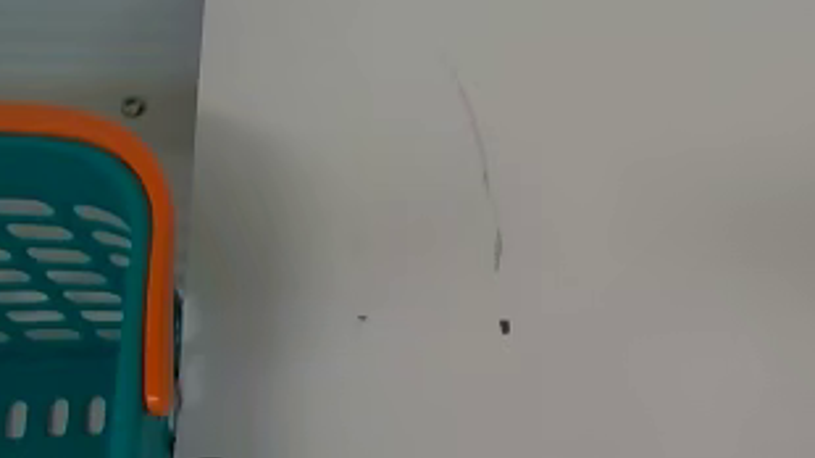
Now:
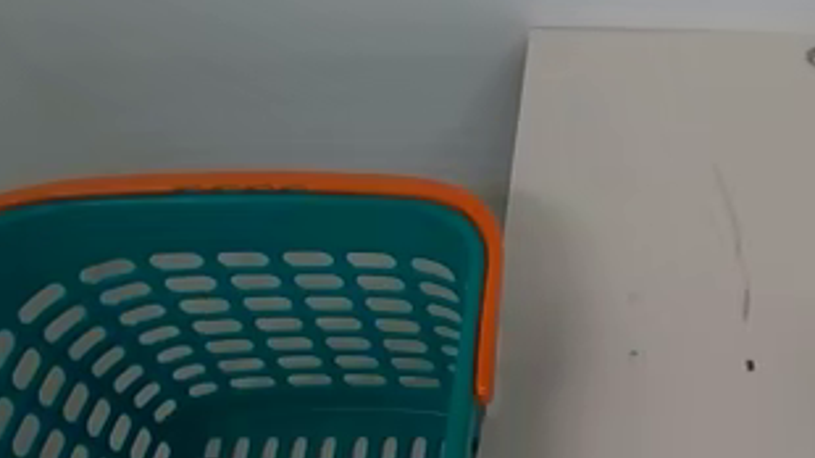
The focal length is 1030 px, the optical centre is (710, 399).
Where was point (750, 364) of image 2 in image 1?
[505, 325]
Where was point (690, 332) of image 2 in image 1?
[431, 286]
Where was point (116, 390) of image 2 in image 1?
out of view
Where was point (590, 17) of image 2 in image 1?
out of view
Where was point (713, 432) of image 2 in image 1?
[463, 409]
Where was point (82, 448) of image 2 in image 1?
out of view
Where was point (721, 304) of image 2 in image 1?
[468, 248]
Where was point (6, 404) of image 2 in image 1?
out of view
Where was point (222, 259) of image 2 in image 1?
out of view
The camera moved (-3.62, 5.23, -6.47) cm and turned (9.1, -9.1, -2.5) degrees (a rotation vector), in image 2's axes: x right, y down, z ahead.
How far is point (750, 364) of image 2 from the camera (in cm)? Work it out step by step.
In image 1: (505, 325)
Lens distortion: small
With the camera's turn undone = (505, 325) rotated by (-9.1, 9.1, 2.5) degrees = (671, 484)
Parallax in y = 484 - 364 = 120 px
Pixels from centre = 484 - 399 = 85 px
Depth = (focal length × move down - pixels from centre × move ahead) / parallax = (1030 × 5.23 - 85 × (-6.47)) / 120 = (5386.9 - (-549.95)) / 120 = 5936.85 / 120 = 49.5 cm
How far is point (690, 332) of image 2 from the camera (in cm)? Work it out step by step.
In image 1: (431, 286)
Lens distortion: small
With the camera's turn undone = (431, 286) rotated by (-9.1, 9.1, 2.5) degrees = (603, 443)
Parallax in y = 443 - 332 = 111 px
Pixels from centre = 443 - 399 = 44 px
Depth = (focal length × move down - pixels from centre × move ahead) / parallax = (1030 × 5.23 - 44 × (-6.47)) / 111 = (5386.9 - (-284.68)) / 111 = 5671.58 / 111 = 51.1 cm
